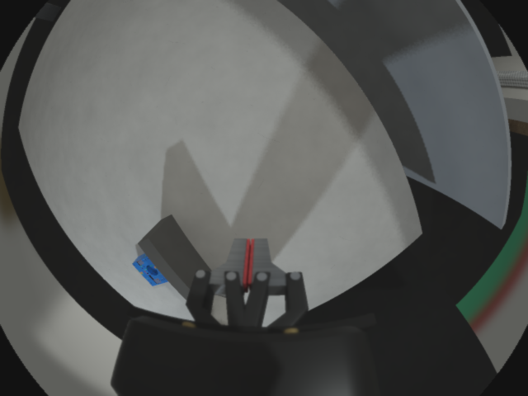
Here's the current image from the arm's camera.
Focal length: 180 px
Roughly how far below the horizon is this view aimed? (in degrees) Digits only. 69
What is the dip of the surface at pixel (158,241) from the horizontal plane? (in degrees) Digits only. 90
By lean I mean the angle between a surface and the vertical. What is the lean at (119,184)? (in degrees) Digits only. 90
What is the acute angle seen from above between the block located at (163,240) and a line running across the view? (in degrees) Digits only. 65
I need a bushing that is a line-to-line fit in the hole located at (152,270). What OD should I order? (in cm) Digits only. 2.8
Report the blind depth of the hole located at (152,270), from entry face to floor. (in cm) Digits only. 0.8
